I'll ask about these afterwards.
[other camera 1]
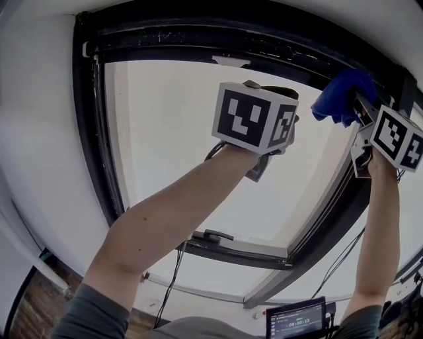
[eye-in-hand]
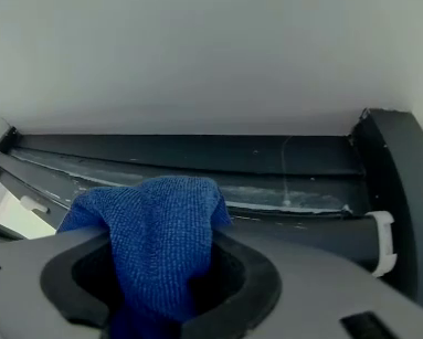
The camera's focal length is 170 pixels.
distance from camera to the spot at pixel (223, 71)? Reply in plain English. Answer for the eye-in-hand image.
0.135 m, roughly.
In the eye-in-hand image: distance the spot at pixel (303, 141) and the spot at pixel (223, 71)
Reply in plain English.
About 0.122 m.
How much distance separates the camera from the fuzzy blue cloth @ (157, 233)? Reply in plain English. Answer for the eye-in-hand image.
Close to 0.072 m.
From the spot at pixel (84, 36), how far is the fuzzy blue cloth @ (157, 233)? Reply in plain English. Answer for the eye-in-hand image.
That's roughly 0.185 m.
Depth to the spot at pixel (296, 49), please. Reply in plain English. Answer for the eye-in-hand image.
Roughly 0.110 m.
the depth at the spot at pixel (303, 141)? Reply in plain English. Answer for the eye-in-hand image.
The camera is 0.191 m from the spot at pixel (303, 141).
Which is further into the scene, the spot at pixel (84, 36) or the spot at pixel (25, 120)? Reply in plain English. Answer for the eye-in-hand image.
The spot at pixel (25, 120) lies farther out.
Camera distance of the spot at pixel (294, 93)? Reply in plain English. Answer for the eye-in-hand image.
The camera is 0.147 m from the spot at pixel (294, 93).
